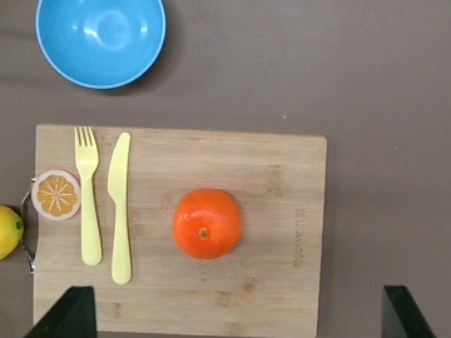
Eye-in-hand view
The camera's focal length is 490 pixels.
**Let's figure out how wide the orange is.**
7.2 cm

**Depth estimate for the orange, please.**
49.8 cm

